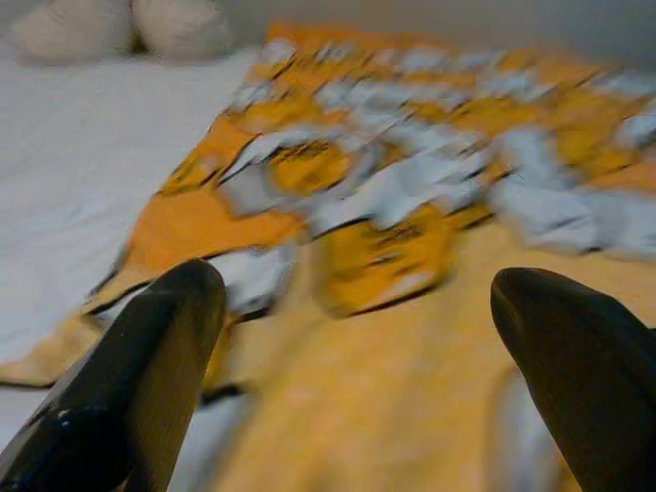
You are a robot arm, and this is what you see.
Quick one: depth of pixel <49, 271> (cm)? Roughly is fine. Maybe 33 centimeters.
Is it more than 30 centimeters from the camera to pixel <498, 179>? yep
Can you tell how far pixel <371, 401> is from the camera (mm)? 207 millimeters.
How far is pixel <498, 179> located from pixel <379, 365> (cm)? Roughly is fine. About 26 centimeters, straight-line.
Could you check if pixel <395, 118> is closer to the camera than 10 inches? nope
